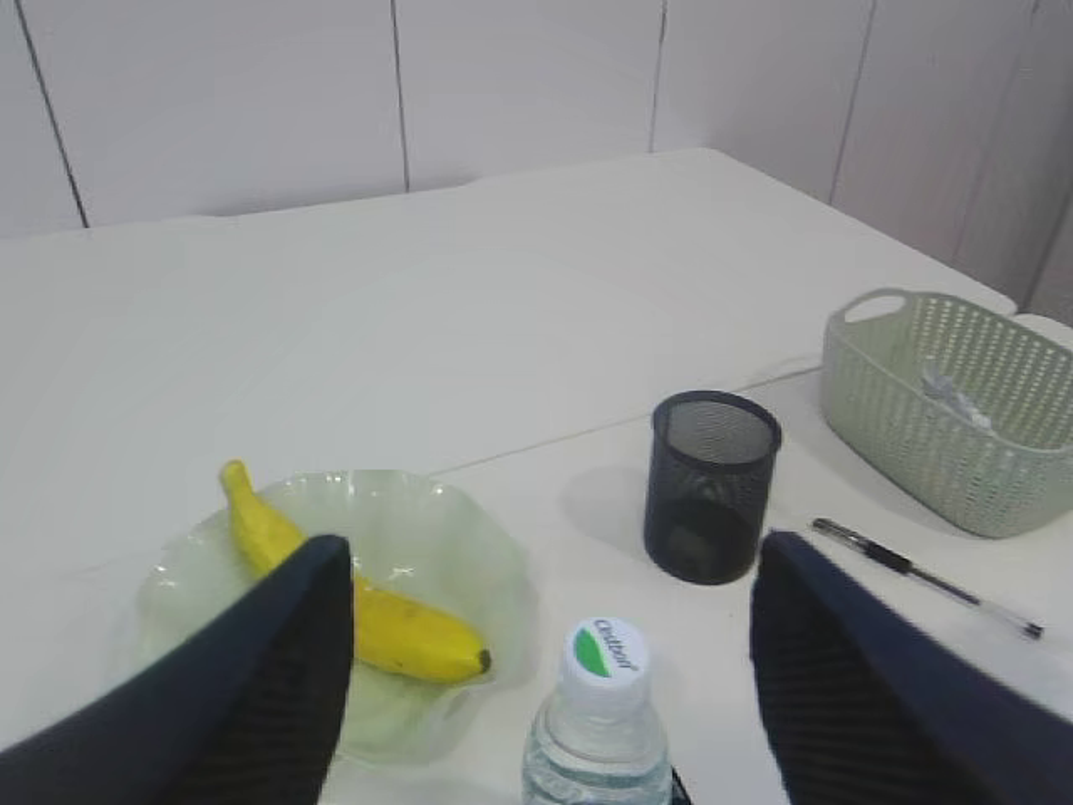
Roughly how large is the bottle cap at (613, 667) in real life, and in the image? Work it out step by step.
Physical size ~ 3.0 cm
Opposite edges: (562, 667), (647, 667)
Size in the image = 647 - 562 = 85 px
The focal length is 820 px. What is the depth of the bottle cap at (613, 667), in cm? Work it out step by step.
Distance = focal length * physical size / size in the image = 820 * 3.0 / 85 = 28.9 cm
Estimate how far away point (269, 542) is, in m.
0.507
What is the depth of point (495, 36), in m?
1.094
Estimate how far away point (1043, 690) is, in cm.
49.4
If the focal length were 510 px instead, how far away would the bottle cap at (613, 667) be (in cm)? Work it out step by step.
Distance = focal length * physical size / size in the image = 510 * 3.0 / 85 = 18.0 cm
